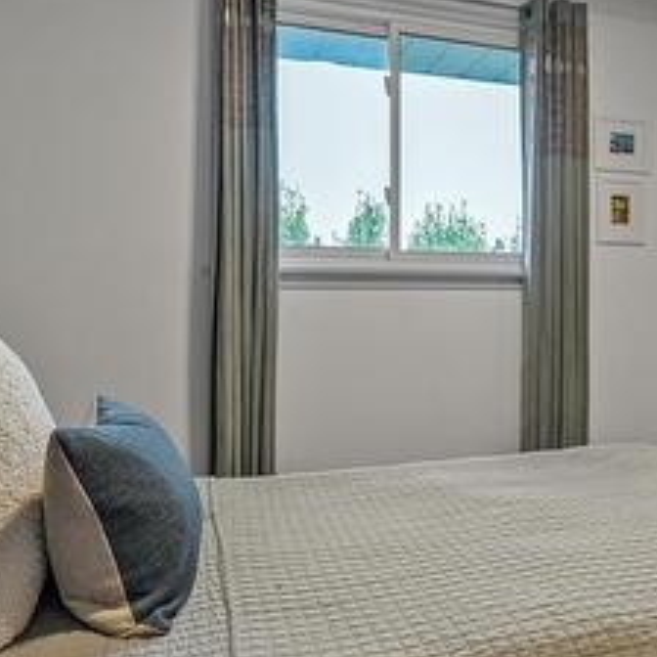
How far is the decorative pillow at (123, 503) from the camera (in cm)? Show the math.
Endpoints: (123, 402), (123, 637)
Physical span ≈ 32.2 cm
Apparent span = 637 − 402 = 235 px
Focal length ≈ 740 px
Depth = focal length × physical span ÷ apparent span = 740 × 32.2 ÷ 235 = 101.4 cm
